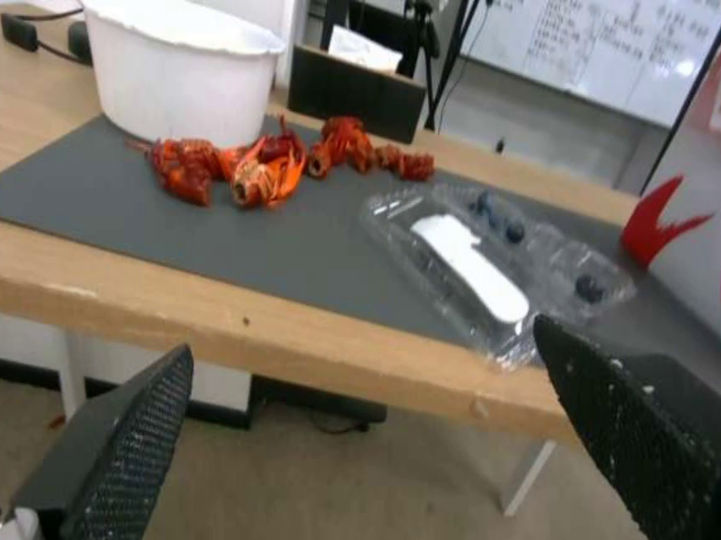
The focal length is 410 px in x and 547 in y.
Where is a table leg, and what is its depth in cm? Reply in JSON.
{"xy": [530, 467], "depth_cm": 117.2}
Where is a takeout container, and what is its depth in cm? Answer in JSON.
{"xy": [184, 68], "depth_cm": 39.7}
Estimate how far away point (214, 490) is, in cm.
108.5
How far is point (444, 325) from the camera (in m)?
0.331
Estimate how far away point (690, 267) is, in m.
0.492
